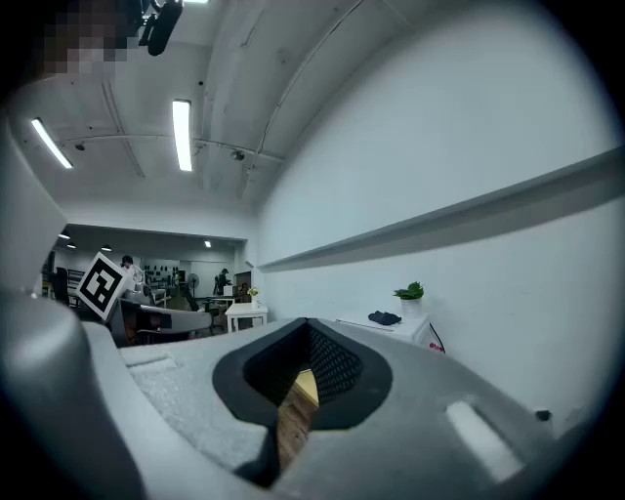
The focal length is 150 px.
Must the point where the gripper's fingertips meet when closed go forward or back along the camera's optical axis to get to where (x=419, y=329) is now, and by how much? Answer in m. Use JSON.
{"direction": "forward", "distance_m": 0.392}

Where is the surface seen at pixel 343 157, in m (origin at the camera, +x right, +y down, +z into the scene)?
(0.245, -0.692, 1.011)

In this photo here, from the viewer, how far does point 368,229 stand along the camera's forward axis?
82.1cm

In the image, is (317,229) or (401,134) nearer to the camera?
(401,134)

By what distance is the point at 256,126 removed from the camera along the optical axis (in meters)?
1.58

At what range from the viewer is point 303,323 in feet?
0.32

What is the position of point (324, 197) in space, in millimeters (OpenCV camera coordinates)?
(115, -426, 1201)

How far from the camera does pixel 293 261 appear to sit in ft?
6.57

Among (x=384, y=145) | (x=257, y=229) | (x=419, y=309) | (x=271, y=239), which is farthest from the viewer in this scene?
(x=257, y=229)

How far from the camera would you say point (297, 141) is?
175.4cm

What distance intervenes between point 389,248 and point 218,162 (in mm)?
2966

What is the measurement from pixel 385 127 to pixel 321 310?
1.59m

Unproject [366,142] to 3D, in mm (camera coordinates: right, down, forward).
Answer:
(368, -704, 821)

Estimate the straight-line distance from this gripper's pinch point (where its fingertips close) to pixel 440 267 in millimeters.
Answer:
824

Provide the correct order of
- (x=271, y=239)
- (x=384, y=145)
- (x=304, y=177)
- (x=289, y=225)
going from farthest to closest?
(x=271, y=239), (x=289, y=225), (x=304, y=177), (x=384, y=145)

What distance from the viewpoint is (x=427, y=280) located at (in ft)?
2.15

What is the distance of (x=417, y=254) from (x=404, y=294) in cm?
25.0

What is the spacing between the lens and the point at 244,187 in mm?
2884

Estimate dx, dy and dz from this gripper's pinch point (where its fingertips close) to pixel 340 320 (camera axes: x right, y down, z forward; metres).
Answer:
(0.168, 0.345, 0.650)

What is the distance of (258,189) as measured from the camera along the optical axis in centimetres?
303.6

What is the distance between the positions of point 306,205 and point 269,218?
1.32m

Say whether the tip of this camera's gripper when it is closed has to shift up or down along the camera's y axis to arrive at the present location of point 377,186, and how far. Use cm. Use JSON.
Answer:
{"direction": "up", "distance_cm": 41.0}

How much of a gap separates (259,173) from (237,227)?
1409mm

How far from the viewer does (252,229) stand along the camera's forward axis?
3430 mm

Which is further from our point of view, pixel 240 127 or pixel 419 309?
pixel 240 127

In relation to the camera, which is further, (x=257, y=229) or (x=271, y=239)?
(x=257, y=229)

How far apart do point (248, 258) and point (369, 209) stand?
317.2 cm
